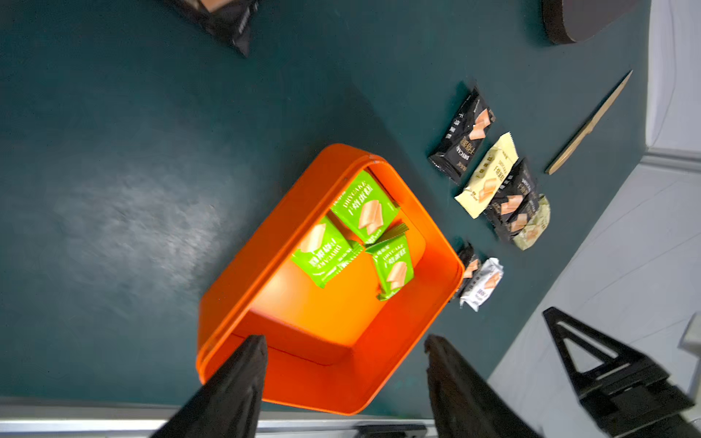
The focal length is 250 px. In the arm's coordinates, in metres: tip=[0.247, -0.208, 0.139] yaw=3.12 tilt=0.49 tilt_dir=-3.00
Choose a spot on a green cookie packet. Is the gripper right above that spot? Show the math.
Green cookie packet: pixel (390, 254)
Going straight down, the gripper lands at: (294, 259)
Offset right in the picture ≈ 0.105 m
Offset up in the picture ≈ -0.048 m, after correcting for the viewing angle (in raw pixels, the point is above the landing spot)
Picture right, in the arm's axes = (cos(yaw), sin(yaw)) = (cos(3.12), sin(3.12)) = (-1.000, 0.022)
Picture up, in the arm's axes = (-sin(yaw), cos(yaw)) = (-0.022, -1.000)
Move = offset right * picture right + offset up * picture up = 0.105 * (-1.000, 0.022) + (-0.048) * (-0.022, -1.000) = (-0.104, 0.050) m
Goal = tip + move = (0.247, -0.208) + (-0.104, 0.050) = (0.143, -0.158) m
Distance to move = sqrt((-0.104)^2 + 0.050^2) = 0.115 m
Lined up (within 0.02 m)? 0.115 >= 0.02, so no
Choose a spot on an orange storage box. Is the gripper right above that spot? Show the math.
Orange storage box: pixel (341, 338)
Going straight down, the gripper lands at: (294, 259)
Offset right in the picture ≈ 0.057 m
Offset up in the picture ≈ -0.145 m
Picture right, in the arm's axes = (cos(yaw), sin(yaw)) = (cos(3.12), sin(3.12)) = (-1.000, 0.022)
Picture up, in the arm's axes = (-sin(yaw), cos(yaw)) = (-0.022, -1.000)
Move = offset right * picture right + offset up * picture up = 0.057 * (-1.000, 0.022) + (-0.145) * (-0.022, -1.000) = (-0.054, 0.146) m
Goal = tip + move = (0.247, -0.208) + (-0.054, 0.146) = (0.193, -0.062) m
Distance to move = sqrt((-0.054)^2 + 0.146^2) = 0.156 m
Lined up (within 0.02 m)? 0.156 >= 0.02, so no
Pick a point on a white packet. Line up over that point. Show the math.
White packet: pixel (478, 291)
Going straight down, the gripper lands at: (294, 259)
Offset right in the picture ≈ 0.269 m
Offset up in the picture ≈ -0.152 m
Picture right, in the arm's axes = (cos(yaw), sin(yaw)) = (cos(3.12), sin(3.12)) = (-1.000, 0.022)
Picture up, in the arm's axes = (-sin(yaw), cos(yaw)) = (-0.022, -1.000)
Move = offset right * picture right + offset up * picture up = 0.269 * (-1.000, 0.022) + (-0.152) * (-0.022, -1.000) = (-0.266, 0.158) m
Goal = tip + move = (0.247, -0.208) + (-0.266, 0.158) = (-0.019, -0.050) m
Distance to move = sqrt((-0.266)^2 + 0.158^2) = 0.309 m
Lined up before the move (within 0.02 m)? 0.309 >= 0.02, so no
